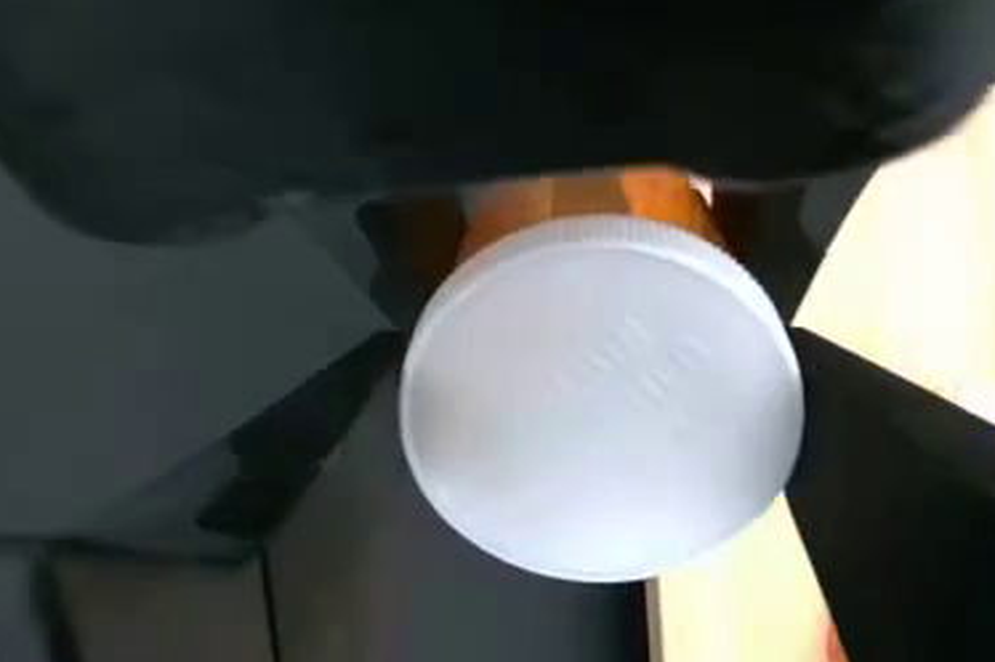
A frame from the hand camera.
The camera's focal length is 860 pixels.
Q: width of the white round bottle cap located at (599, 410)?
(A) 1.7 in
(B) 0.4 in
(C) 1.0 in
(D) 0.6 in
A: A
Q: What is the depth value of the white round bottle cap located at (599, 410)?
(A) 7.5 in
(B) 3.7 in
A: B
